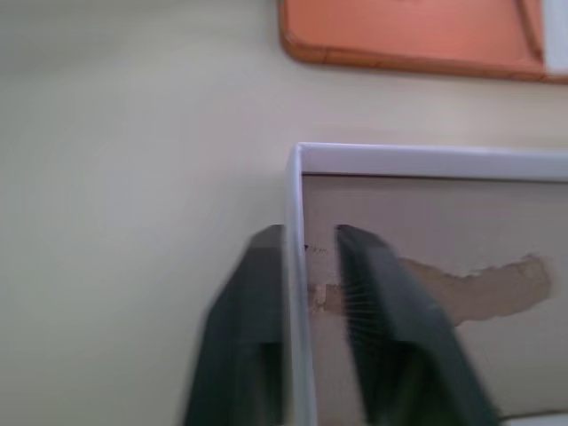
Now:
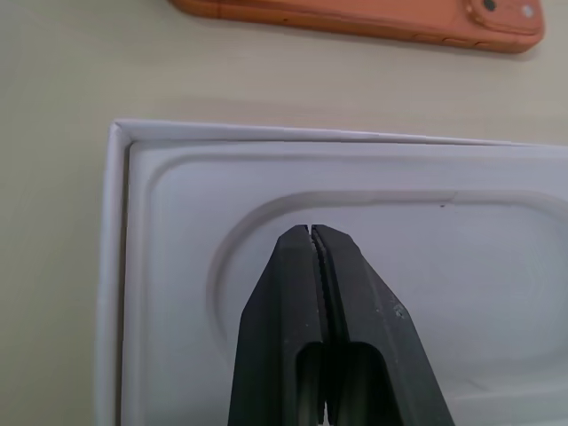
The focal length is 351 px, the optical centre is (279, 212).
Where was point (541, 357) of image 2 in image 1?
out of view
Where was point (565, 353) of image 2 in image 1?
out of view
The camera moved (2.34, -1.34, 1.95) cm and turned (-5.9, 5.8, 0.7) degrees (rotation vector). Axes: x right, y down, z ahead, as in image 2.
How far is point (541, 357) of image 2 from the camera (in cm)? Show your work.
Same point in image 1: out of view, so can't triangulate
Estimated depth ~ 10.5 cm
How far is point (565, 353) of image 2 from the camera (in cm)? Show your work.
Same point in image 1: out of view, so can't triangulate
Estimated depth ~ 10.6 cm
